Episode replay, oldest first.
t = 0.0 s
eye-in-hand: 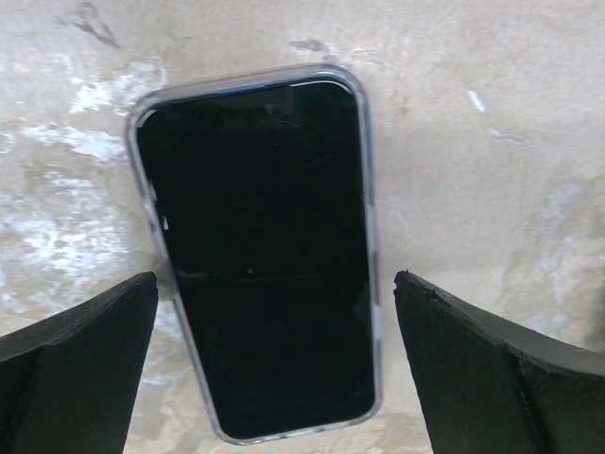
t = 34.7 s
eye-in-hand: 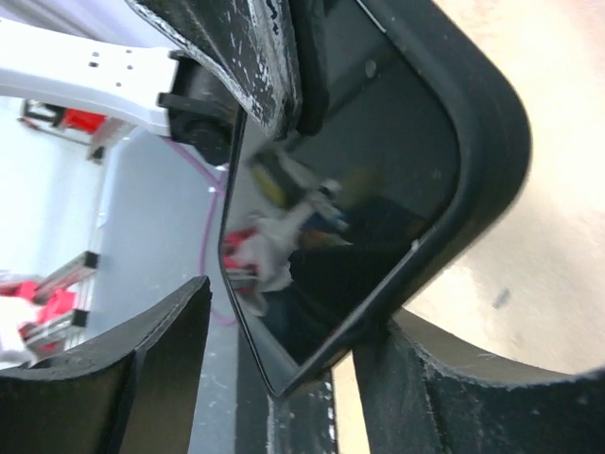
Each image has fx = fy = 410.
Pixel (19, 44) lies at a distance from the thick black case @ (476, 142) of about 16in.
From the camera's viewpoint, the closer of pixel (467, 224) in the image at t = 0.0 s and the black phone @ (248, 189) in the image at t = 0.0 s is the black phone @ (248, 189) in the image at t = 0.0 s.
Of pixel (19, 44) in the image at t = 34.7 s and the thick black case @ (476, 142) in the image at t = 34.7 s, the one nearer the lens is the thick black case @ (476, 142) in the image at t = 34.7 s.
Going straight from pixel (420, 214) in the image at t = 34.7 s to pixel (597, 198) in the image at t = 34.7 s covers 10in.
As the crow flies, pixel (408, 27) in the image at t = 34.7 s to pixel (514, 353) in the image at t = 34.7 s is 10in.
